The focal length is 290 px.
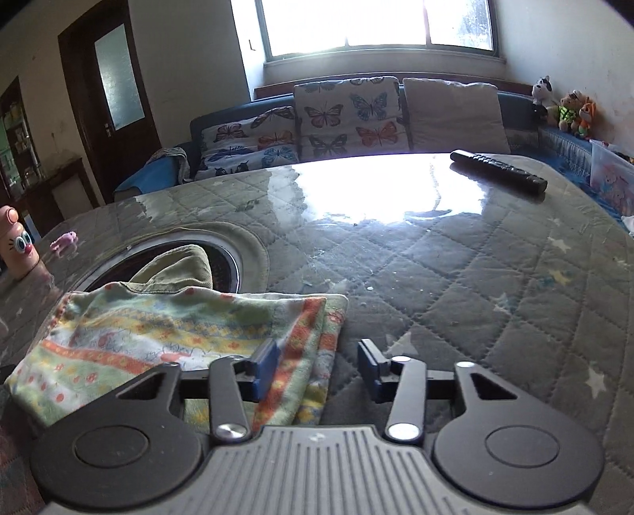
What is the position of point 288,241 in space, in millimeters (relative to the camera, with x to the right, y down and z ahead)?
(-29, -33, 289)

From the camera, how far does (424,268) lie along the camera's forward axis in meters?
0.227

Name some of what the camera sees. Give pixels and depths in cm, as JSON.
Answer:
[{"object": "black remote", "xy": [499, 172], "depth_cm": 34.6}]

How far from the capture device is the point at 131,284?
0.805 ft

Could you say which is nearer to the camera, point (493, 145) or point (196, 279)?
point (196, 279)

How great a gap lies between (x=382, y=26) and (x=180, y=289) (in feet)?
8.795

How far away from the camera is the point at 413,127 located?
144.0cm

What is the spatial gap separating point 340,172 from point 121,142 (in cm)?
258.3

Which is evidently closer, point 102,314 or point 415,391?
point 415,391

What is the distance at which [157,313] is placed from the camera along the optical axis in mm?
205

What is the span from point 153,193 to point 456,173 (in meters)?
0.563

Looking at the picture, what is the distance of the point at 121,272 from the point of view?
0.307 metres

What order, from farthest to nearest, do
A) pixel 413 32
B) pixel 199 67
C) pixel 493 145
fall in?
pixel 413 32, pixel 199 67, pixel 493 145

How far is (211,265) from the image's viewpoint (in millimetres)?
281

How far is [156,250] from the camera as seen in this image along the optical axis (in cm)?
32.6

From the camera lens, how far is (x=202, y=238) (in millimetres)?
324

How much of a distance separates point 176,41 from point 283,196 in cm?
197.7

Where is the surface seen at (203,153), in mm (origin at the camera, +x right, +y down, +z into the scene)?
(-692, -740, 1596)
